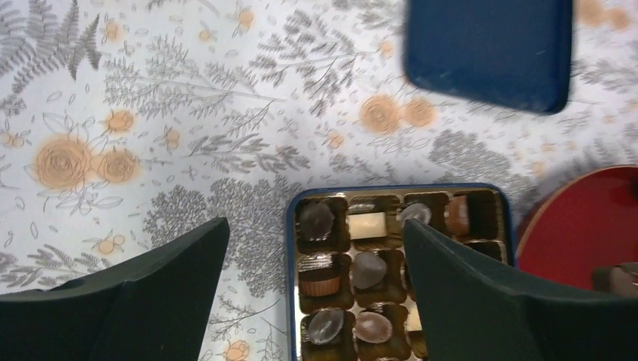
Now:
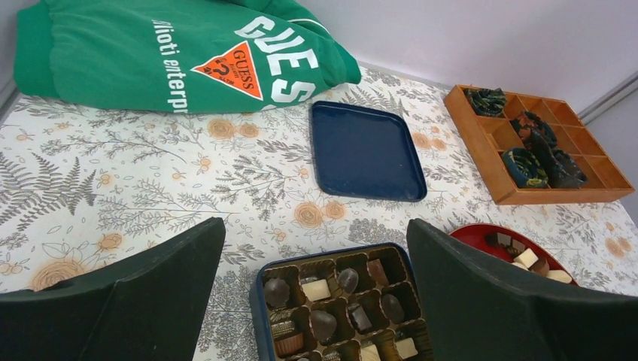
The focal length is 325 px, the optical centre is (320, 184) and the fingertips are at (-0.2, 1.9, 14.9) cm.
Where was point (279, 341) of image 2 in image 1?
[309, 283]
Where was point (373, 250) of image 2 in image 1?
[460, 190]
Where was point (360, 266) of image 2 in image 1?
[437, 202]
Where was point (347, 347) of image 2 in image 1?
[393, 307]
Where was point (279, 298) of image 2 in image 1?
[318, 231]
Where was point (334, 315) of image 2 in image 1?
[385, 260]
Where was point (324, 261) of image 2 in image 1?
[386, 196]
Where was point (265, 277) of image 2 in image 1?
[302, 204]
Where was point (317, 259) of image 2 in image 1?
[376, 193]
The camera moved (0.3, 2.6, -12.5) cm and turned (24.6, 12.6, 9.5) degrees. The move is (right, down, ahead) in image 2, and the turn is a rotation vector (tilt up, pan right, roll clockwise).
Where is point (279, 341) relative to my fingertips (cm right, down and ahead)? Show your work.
In image 1: (309, 283)
Lens distortion: small
With the camera's turn undone = (309, 283) rotated by (-24.6, -12.6, -9.5) degrees = (257, 487)
Shift in y = 487 - 341 = 146 px
Pixels from centre = 487 - 184 = 303 px
Depth = (focal length × move down - pixels from centre × move ahead) / shift = (325 × 2.6 - 303 × (-12.5)) / 146 = (845 - (-3787.5)) / 146 = 4632.5 / 146 = 31.7 cm
Right of the camera ≈ -4.1 cm
Down from the camera ≈ 15.6 cm
Offset = (right, down, depth) - fingertips = (-4.1, 15.6, 31.7) - (-0.2, 1.9, 14.9) = (-3.9, 13.7, 16.8) cm
Would the fingertips close on that exact spot? no
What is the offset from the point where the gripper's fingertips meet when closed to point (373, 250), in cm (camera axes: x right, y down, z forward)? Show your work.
In image 1: (460, 190)
Lens distortion: small
With the camera's turn undone = (460, 190) rotated by (-24.6, -12.6, -9.5) degrees = (400, 315)
Shift in y = 315 - 250 = 65 px
Pixels from centre = 315 - 184 = 131 px
Depth = (focal length × move down - pixels from centre × move ahead) / shift = (325 × 2.6 - 131 × (-12.5)) / 65 = (845 - (-1637.5)) / 65 = 2482.5 / 65 = 38.2 cm
Right of the camera = (x - centre x) × depth / focal length = (373 - 320) × 38.2 / 325 = 6.2 cm
Down from the camera = (y - centre y) × depth / focal length = (250 - 184) × 38.2 / 325 = 7.8 cm
Offset = (right, down, depth) - fingertips = (6.2, 7.8, 38.2) - (-0.2, 1.9, 14.9) = (6.4, 5.9, 23.3) cm
Would the fingertips close on that exact spot? no
